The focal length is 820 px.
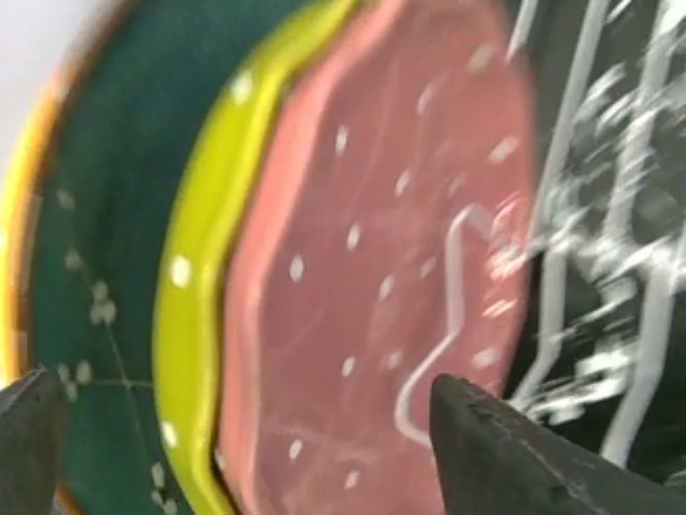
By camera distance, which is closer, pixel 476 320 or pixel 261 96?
pixel 261 96

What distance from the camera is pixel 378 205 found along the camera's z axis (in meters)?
0.24

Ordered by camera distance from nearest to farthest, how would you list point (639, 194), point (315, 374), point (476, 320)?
point (315, 374) < point (476, 320) < point (639, 194)

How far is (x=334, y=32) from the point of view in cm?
21.4

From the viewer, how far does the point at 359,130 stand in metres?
0.22

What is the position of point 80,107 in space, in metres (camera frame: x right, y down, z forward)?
(-0.065, -0.037, 0.198)

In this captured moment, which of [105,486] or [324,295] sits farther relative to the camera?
[105,486]

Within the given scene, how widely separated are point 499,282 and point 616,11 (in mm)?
154

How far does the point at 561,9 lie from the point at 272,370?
0.924ft

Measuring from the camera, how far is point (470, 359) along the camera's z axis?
319 mm

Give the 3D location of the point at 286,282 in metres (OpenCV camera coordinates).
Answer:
(-0.014, 0.006, 0.194)

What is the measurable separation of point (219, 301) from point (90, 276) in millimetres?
55

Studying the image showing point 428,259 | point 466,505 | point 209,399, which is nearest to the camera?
point 466,505

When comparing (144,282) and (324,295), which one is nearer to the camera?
(324,295)

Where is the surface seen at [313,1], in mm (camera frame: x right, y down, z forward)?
(-10, -82, 266)

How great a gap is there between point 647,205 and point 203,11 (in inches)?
8.67

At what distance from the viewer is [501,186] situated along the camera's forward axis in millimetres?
320

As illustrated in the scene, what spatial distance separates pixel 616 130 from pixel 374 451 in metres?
0.20

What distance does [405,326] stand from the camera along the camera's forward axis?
10.59 inches

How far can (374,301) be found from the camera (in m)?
0.24

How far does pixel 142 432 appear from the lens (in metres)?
0.26

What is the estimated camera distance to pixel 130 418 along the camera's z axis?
0.25 metres

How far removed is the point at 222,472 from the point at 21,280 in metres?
0.07
